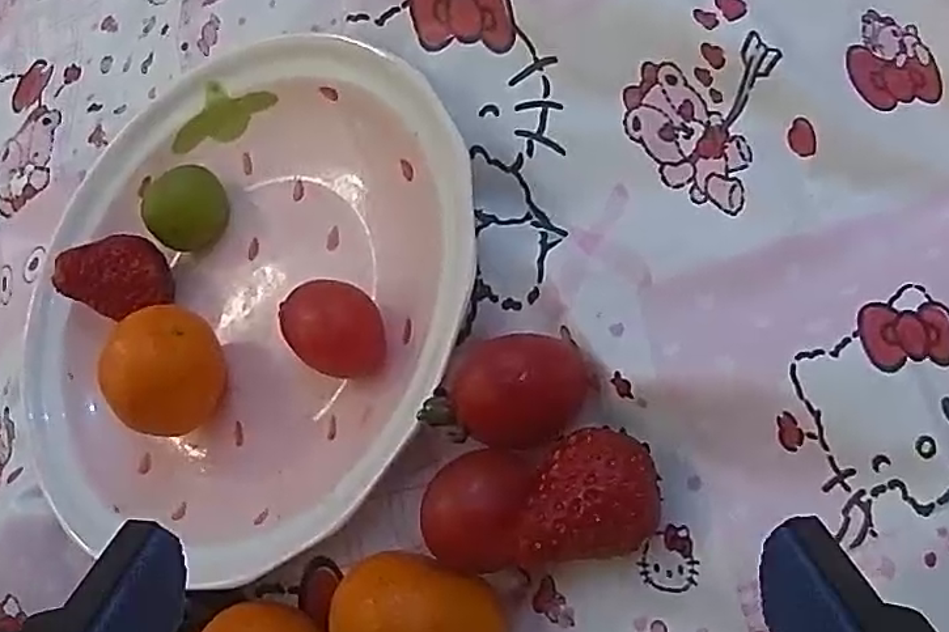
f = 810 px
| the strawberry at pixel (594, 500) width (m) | 0.031 |
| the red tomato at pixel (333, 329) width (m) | 0.032 |
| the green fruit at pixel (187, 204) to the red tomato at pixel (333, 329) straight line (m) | 0.095 |
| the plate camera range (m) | 0.282 |
